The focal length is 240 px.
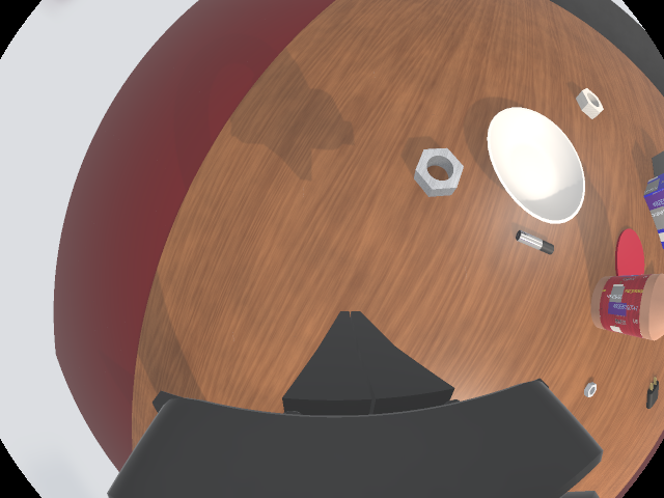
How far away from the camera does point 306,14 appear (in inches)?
44.41

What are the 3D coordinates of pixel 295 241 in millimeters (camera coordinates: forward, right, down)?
(227, -35, -7)

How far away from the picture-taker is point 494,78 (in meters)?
0.192

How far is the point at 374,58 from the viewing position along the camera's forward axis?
23.1cm

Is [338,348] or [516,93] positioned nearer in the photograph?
[338,348]

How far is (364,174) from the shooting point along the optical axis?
218mm

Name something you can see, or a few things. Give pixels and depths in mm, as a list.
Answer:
- battery (534, 242): 162 mm
- bowl (536, 164): 171 mm
- nut (440, 161): 191 mm

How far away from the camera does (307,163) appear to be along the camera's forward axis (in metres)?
0.233

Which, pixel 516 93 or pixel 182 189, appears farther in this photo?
pixel 182 189

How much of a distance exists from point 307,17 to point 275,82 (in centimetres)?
167.1

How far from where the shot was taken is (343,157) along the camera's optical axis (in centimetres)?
22.5

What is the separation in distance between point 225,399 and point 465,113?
1.402 ft

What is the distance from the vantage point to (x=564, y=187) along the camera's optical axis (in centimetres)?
15.6

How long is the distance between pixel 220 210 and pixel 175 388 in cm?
26.4

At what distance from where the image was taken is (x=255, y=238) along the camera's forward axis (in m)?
0.238

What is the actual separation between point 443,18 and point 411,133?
0.858ft

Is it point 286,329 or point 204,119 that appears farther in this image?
point 204,119

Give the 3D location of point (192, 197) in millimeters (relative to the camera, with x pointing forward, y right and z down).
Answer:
(270, -182, -67)
